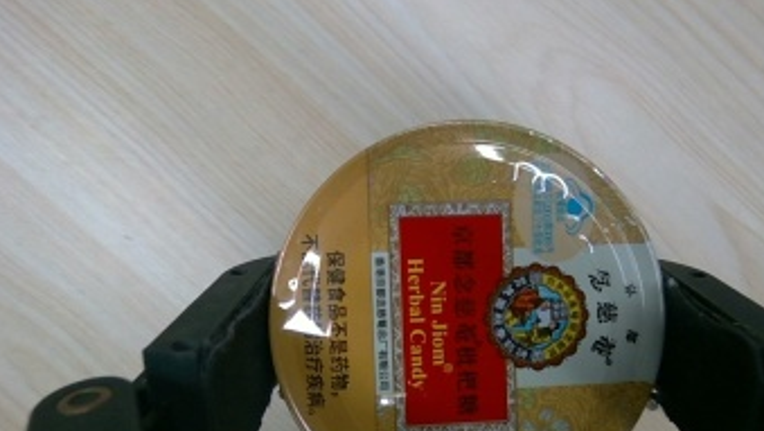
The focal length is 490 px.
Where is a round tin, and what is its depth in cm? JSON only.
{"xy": [467, 312], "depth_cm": 7.2}
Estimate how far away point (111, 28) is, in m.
0.16
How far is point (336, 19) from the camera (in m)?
0.16
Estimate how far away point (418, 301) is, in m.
0.07
